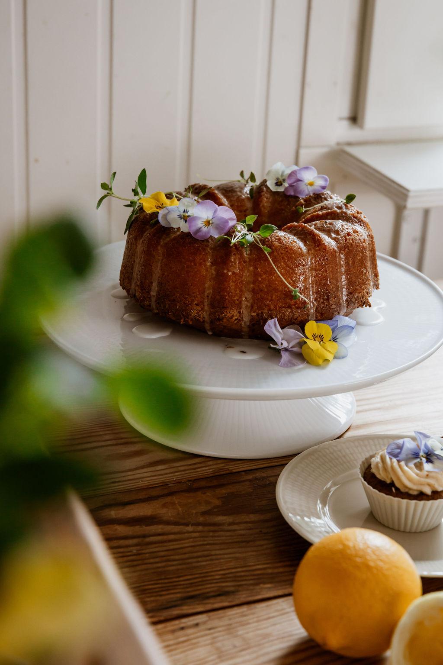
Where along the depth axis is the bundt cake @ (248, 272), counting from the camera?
893 mm

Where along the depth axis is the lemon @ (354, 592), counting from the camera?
678 mm

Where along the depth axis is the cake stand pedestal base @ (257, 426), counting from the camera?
940 mm

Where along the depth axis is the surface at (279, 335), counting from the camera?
881 mm

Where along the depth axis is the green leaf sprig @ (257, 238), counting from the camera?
890 mm

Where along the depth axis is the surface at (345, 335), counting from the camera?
902 mm

